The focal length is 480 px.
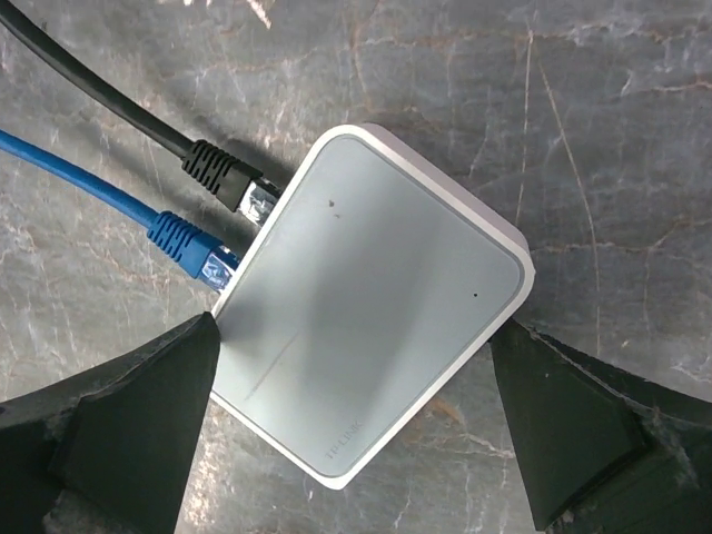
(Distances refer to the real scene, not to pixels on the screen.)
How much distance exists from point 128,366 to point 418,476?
121 mm

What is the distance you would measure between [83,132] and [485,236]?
0.145 meters

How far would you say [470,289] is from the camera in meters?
0.127

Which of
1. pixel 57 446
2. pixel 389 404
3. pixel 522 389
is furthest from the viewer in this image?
pixel 389 404

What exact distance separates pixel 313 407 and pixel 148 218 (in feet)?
0.271

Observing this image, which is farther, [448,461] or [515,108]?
[448,461]

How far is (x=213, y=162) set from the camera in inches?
5.85

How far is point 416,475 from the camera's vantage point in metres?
0.179

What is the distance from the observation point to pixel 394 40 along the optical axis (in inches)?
5.34

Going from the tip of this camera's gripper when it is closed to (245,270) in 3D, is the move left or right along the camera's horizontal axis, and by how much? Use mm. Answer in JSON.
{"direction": "left", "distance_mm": 32}

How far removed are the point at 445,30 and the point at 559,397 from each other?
0.326ft

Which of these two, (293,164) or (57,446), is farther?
(293,164)

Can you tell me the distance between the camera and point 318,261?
136mm

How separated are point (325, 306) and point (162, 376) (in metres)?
0.049

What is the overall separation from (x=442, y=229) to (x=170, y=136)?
90 millimetres

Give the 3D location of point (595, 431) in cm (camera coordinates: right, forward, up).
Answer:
(4.4, 8.6, -3.0)

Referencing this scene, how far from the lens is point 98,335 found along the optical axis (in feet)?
0.653

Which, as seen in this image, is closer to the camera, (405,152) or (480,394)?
(405,152)

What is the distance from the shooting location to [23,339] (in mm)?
212

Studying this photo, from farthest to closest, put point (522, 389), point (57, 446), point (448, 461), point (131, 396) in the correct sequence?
point (448, 461) → point (522, 389) → point (131, 396) → point (57, 446)

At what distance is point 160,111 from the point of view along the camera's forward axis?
16.1 cm

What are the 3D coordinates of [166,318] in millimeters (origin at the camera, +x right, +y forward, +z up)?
(-74, 187, -20)

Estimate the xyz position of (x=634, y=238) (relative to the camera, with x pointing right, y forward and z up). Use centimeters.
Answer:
(7.9, 13.5, 0.8)

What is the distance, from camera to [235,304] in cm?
14.7

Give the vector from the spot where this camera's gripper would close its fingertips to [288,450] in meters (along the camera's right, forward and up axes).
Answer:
(-0.022, 0.011, -0.044)

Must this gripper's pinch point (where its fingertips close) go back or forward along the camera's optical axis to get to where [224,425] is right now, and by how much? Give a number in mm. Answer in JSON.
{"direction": "forward", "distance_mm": 47}

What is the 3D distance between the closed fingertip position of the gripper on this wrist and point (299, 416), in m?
0.036
